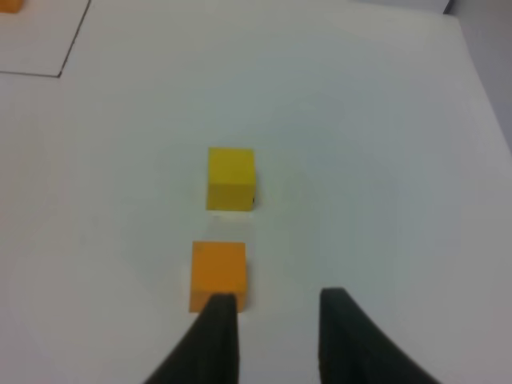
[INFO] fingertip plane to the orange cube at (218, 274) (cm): 20.4
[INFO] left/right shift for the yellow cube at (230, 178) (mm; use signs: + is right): -16
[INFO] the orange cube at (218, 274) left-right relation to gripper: left
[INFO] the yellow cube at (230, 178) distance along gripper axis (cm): 27.9
